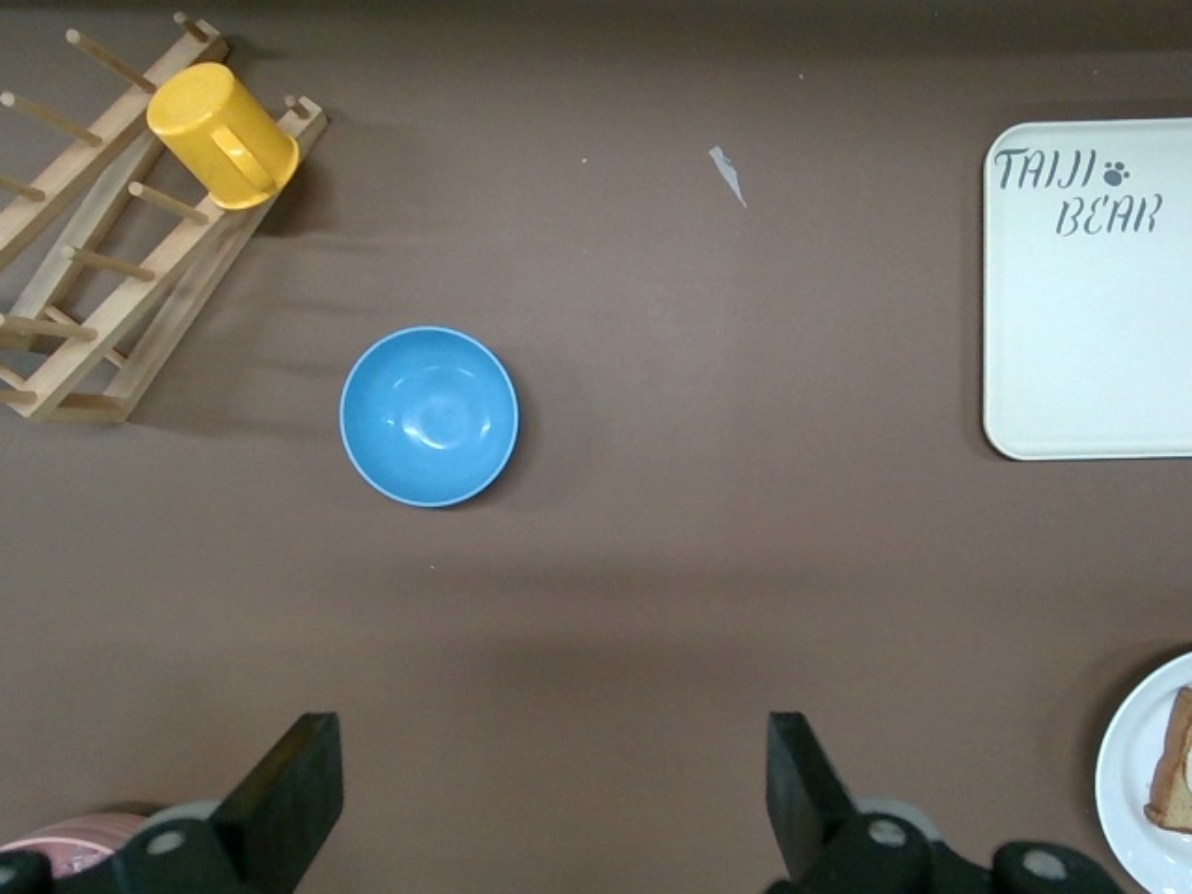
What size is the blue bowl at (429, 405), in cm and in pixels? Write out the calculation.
Real size: about 13.6 cm
Opposite edges: (430, 326), (430, 505)
Size in pixels = 505 - 326 = 179 px
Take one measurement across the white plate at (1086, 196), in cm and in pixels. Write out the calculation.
Real size: about 26.2 cm
Opposite edges: (1087, 121), (1087, 457)
Size in pixels = 457 - 121 = 336 px
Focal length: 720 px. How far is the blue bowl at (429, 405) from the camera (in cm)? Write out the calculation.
Distance = focal length * real size / size in pixels = 720 * 13.6 / 179 = 54.7 cm
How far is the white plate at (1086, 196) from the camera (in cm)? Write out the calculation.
Distance = focal length * real size / size in pixels = 720 * 26.2 / 336 = 56.1 cm
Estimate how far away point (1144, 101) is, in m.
0.56
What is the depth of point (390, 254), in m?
0.58
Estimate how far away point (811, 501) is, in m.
0.58
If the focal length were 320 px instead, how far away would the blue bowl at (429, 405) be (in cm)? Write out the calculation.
Distance = focal length * real size / size in pixels = 320 * 13.6 / 179 = 24.3 cm
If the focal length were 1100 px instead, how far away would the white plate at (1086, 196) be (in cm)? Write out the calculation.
Distance = focal length * real size / size in pixels = 1100 * 26.2 / 336 = 85.8 cm
